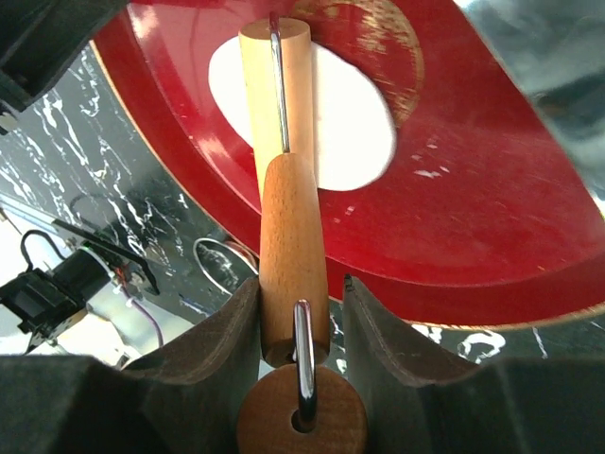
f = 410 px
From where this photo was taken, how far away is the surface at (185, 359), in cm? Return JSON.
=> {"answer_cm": 7}
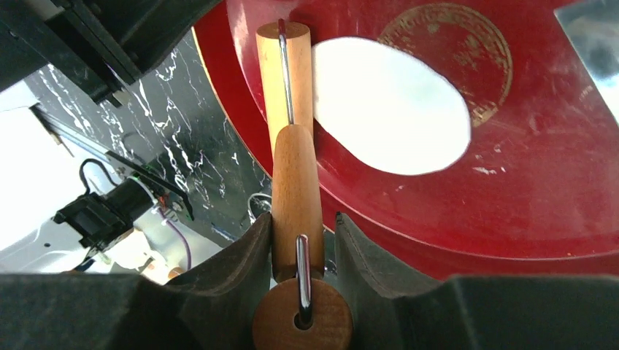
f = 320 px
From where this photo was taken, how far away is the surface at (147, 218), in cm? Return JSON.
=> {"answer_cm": 70}
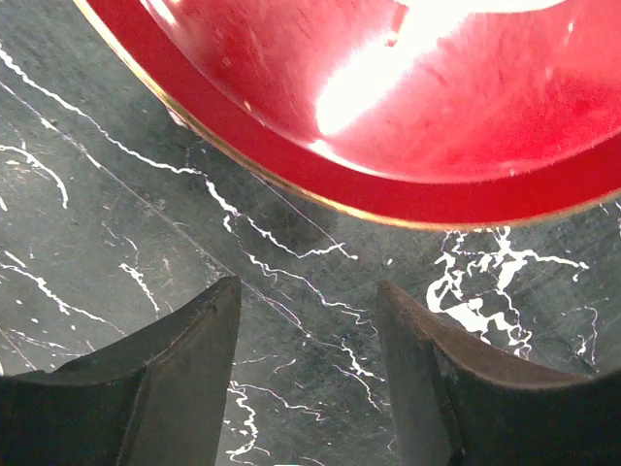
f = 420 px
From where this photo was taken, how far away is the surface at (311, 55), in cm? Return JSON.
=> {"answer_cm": 14}
